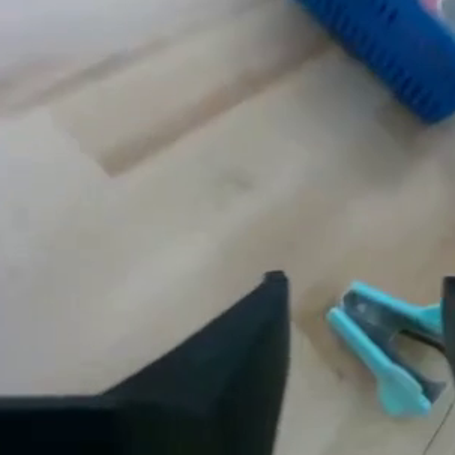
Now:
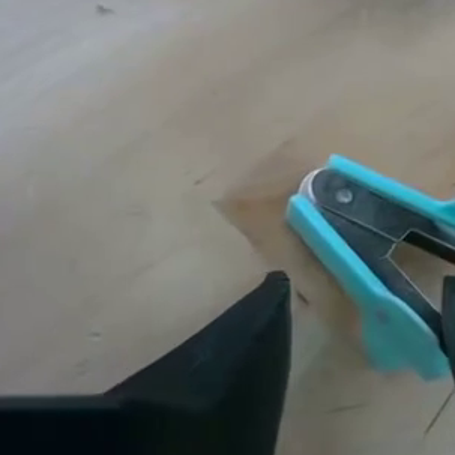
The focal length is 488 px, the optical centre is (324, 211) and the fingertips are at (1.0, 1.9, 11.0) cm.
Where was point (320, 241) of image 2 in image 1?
[351, 336]
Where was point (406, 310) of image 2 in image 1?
[404, 371]
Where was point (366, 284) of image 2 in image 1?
[380, 360]
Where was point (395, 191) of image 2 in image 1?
[392, 303]
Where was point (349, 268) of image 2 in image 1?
[369, 350]
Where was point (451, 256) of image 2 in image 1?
[429, 341]
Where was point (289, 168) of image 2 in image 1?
[327, 292]
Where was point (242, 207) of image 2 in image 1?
[302, 319]
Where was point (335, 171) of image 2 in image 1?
[355, 292]
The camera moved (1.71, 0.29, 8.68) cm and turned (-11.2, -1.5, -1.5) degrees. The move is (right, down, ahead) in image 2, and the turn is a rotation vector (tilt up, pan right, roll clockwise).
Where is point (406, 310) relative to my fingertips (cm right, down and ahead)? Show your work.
Same point in image 1: (404, 371)
Lens distortion: small
Without the rotation = (404, 371) rotated by (11.2, 1.5, 1.5) degrees = (411, 273)
Parallax in y = 273 - 310 = -37 px
Pixels from centre = 273 - 211 = 62 px
Depth = (focal length × move down - pixels from centre × move ahead) / parallax = (488 × 0.29 - 62 × 8.68) / (-37) = (141.52 - 538.16) / (-37) = -396.64 / (-37) = 10.7 cm
Right of the camera = (x - centre x) × depth / focal length = (406 - 324) × 10.7 / 488 = 1.8 cm
Down from the camera = (y - centre y) × depth / focal length = (310 - 211) × 10.7 / 488 = 2.2 cm
From the fingertips = (right, down, depth) - fingertips = (1.8, 2.2, 10.7) - (1.0, 1.9, 11.0) = (0.8, 0.3, -0.3) cm
Would the fingertips close on that exact spot? yes
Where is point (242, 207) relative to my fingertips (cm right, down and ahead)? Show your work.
Same point in image 1: (302, 319)
Lens distortion: small
Without the rotation = (302, 319) rotated by (11.2, 1.5, 1.5) degrees = (314, 221)
Parallax in x = 314 - 242 = 72 px
Pixels from centre = 314 - 324 = -10 px
Depth = (focal length × move right - pixels from centre × move ahead) / parallax = (488 × 1.71 - (-10) × 8.68) / 72 = (834.48 - (-86.8)) / 72 = 921.28 / 72 = 12.8 cm
Right of the camera = (x - centre x) × depth / focal length = (242 - 324) × 12.8 / 488 = -2.2 cm
Down from the camera = (y - centre y) × depth / focal length = (207 - 211) × 12.8 / 488 = -0.1 cm
From the fingertips = (right, down, depth) - fingertips = (-2.2, -0.1, 12.8) - (1.0, 1.9, 11.0) = (-3.2, -2.0, 1.8) cm
Would the fingertips close on that exact spot? no
